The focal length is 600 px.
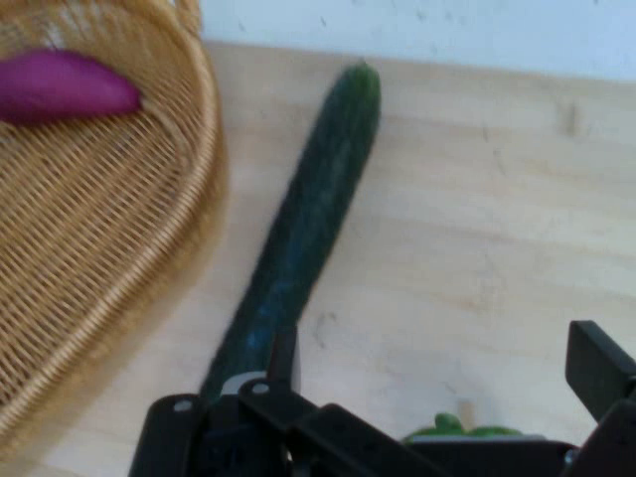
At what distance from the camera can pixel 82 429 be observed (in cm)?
36.1

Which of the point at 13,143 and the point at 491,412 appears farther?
the point at 13,143

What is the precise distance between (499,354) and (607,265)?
0.268ft

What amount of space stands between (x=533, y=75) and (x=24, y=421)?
37.2 cm

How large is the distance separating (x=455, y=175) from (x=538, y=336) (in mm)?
113

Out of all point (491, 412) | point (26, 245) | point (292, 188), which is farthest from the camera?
point (26, 245)

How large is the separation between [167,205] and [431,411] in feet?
0.701

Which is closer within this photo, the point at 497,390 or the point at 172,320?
the point at 497,390

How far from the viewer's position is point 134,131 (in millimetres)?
429

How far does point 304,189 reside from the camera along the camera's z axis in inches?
14.09

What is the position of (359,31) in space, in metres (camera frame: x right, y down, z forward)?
(0.031, -0.158, 0.461)

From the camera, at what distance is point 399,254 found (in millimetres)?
371

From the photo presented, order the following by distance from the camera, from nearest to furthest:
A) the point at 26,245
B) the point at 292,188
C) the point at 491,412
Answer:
the point at 491,412 → the point at 292,188 → the point at 26,245

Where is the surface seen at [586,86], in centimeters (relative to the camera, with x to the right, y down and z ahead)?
(17.6, -9.9, 39.9)

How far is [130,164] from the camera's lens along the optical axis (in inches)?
16.54

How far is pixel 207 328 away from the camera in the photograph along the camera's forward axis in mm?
374

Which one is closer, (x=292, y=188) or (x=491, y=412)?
(x=491, y=412)

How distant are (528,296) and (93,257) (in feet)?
0.895

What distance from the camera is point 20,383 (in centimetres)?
36.8

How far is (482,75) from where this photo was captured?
41.9 centimetres

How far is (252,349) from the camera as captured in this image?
1.068ft

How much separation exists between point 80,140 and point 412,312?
265 mm

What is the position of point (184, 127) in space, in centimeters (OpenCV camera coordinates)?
(-9.3, -7.6, 41.7)
